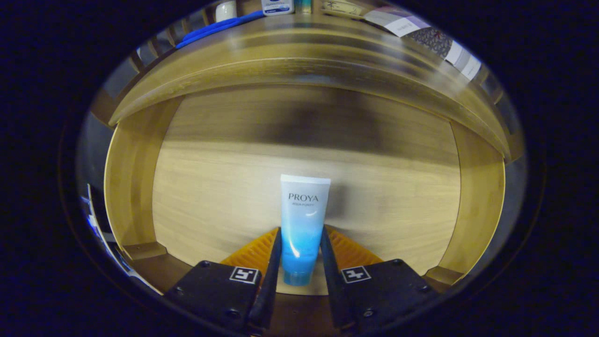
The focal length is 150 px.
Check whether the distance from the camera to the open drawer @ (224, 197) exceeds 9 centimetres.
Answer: Yes.
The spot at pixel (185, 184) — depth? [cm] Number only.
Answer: 14.3
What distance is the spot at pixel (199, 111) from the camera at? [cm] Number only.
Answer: 15.7
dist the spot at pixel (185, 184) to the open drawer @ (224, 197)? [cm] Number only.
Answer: 6.6
